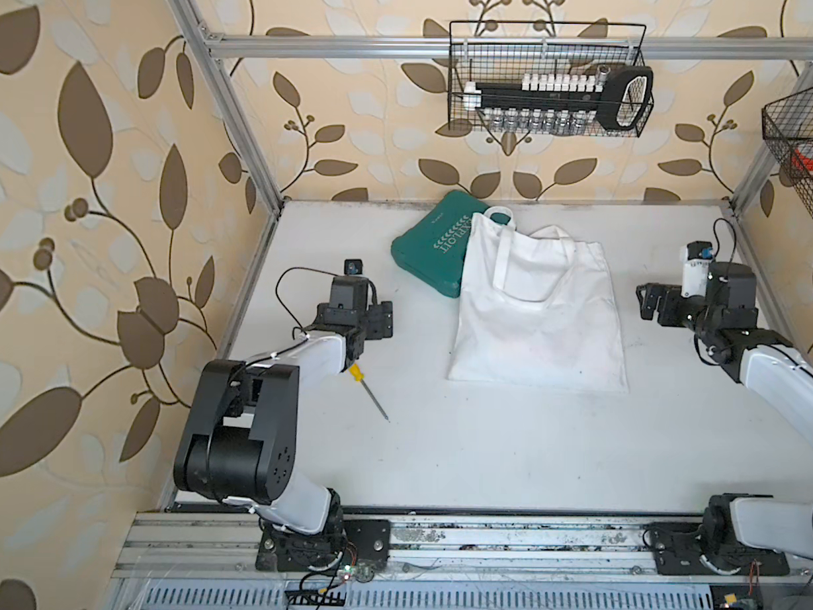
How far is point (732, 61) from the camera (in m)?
0.973
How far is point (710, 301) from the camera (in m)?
0.711
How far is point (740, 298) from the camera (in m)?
0.676
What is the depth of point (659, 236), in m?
1.152
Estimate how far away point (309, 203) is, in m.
1.233
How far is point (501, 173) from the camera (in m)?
1.197
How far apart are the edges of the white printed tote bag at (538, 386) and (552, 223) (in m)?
0.403
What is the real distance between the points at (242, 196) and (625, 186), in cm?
92.7
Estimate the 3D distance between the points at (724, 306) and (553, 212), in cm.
58.7
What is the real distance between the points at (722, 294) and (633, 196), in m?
0.596
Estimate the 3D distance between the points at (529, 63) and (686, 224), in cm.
56.8
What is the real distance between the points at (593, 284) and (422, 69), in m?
0.574
